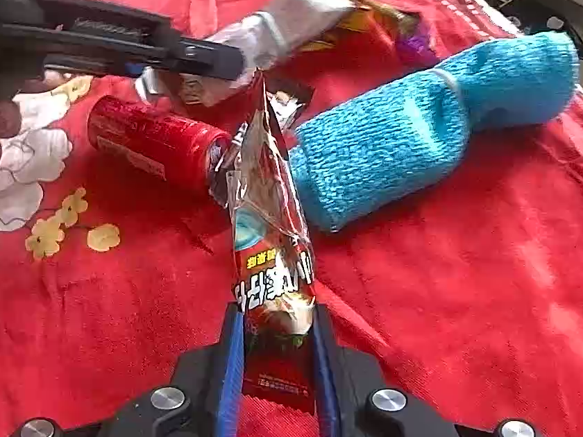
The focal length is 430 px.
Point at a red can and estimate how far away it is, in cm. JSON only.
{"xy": [156, 135], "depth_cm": 20.6}
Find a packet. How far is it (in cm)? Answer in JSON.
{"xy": [281, 28], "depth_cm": 22.5}
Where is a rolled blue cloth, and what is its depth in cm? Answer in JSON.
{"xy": [427, 125], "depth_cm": 17.7}
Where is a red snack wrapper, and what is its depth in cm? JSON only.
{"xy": [271, 236], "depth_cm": 12.5}
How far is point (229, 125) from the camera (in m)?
0.23
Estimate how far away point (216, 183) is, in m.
0.20
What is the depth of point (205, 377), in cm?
9.0
